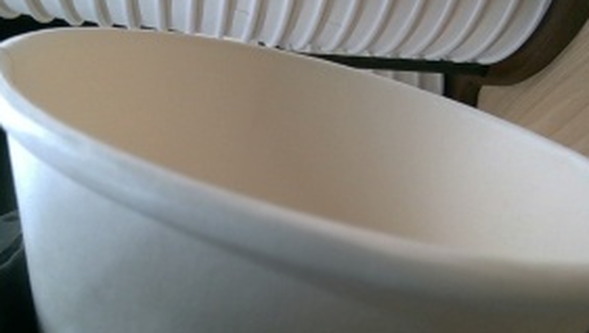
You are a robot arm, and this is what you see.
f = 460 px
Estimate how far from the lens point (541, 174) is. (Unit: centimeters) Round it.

9 centimeters.

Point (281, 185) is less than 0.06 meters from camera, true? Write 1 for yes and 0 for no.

0

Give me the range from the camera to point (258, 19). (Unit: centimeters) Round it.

21 centimeters.

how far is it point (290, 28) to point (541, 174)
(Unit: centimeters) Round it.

15 centimeters.

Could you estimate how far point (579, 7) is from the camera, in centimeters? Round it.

21 centimeters.

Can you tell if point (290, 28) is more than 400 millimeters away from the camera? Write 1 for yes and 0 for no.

0

